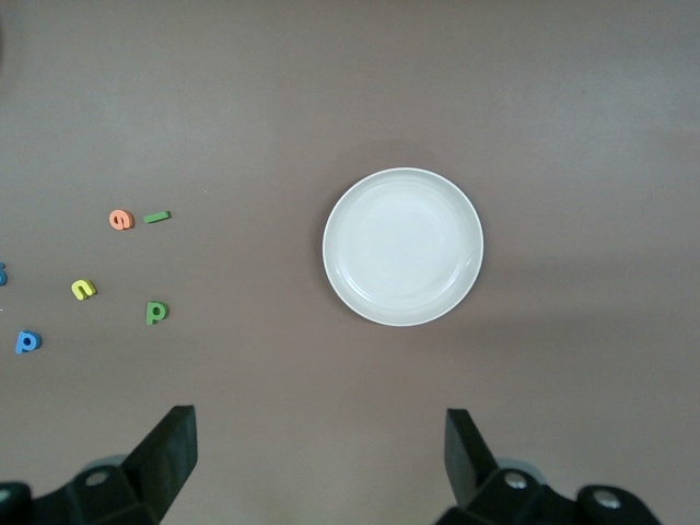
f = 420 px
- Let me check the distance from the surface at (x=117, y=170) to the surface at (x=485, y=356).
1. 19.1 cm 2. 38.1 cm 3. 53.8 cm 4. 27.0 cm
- 3.
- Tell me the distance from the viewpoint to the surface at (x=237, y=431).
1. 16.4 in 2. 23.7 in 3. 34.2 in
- 2.
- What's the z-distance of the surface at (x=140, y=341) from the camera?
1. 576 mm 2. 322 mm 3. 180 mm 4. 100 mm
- 1.
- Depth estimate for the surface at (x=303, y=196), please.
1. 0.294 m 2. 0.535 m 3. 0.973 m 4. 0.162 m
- 2.
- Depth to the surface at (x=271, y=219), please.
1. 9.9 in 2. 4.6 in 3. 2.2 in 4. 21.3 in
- 4.
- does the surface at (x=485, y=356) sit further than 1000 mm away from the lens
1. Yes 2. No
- 2.
